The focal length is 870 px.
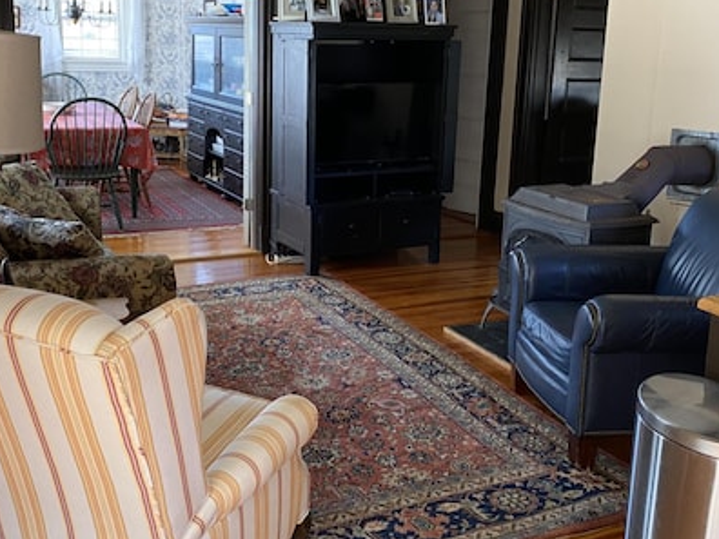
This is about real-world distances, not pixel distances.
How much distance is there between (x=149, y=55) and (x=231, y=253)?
4.75m

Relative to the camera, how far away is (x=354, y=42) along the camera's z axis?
562 centimetres

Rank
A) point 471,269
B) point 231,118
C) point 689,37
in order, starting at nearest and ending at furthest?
point 689,37, point 471,269, point 231,118

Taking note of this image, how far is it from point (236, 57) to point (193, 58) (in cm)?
121

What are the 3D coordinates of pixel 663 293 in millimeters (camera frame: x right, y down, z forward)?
(1235, 93, 3622)

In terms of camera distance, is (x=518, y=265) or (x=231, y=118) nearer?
(x=518, y=265)

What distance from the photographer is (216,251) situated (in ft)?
20.1

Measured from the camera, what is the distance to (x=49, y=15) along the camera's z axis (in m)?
9.30

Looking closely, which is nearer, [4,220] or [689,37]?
[4,220]

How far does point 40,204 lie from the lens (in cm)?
428

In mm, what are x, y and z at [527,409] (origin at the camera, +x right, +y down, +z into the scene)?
(702, 583, 3737)

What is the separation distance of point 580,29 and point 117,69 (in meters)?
5.54

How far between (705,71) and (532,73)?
82.5 inches

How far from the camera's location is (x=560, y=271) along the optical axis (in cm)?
363

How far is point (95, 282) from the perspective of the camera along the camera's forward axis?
3.43 meters

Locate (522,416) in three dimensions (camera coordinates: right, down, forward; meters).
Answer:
(0.67, 0.60, 3.66)

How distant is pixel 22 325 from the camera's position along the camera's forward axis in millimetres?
1527

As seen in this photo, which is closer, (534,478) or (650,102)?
(534,478)

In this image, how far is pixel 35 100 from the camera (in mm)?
2199

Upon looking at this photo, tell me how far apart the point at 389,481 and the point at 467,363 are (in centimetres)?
121

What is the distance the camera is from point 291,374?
3.97 meters

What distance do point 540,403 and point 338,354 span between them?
0.98 meters

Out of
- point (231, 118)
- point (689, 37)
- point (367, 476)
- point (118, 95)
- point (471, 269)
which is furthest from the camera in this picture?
point (118, 95)
